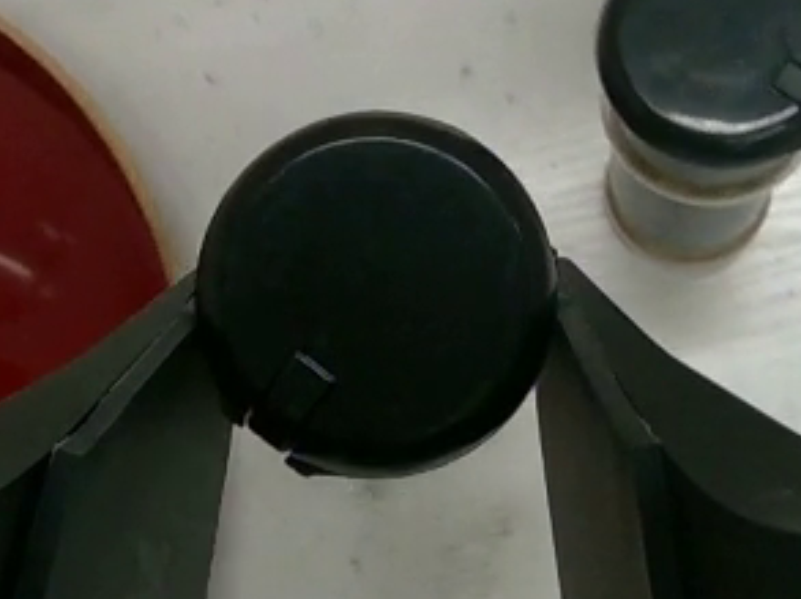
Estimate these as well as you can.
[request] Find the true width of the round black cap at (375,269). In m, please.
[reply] Looks like 0.041 m.
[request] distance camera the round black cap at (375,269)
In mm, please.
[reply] Depth: 122 mm.
